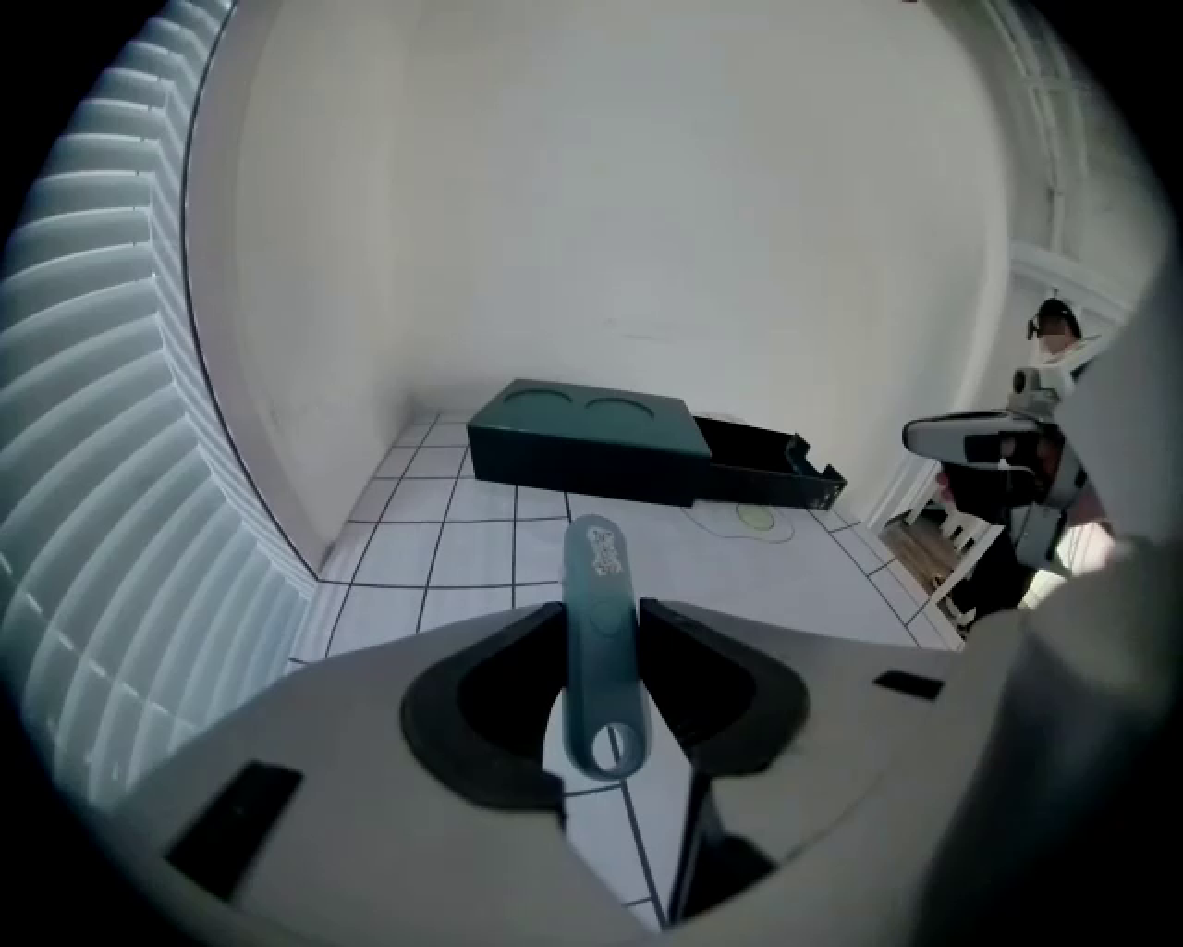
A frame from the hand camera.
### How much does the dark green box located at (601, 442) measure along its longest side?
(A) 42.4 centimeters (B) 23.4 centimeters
(B)

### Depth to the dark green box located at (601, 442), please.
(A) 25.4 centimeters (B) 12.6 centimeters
(A)

